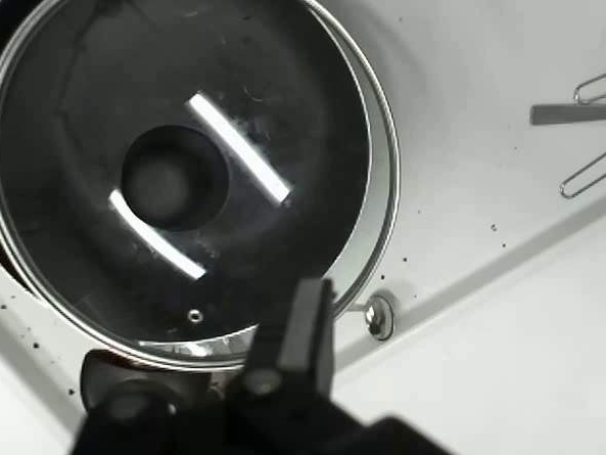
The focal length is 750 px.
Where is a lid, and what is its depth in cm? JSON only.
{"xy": [177, 135], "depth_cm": 39.0}
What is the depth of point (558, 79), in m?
0.55
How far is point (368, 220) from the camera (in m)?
0.46
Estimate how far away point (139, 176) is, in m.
0.38
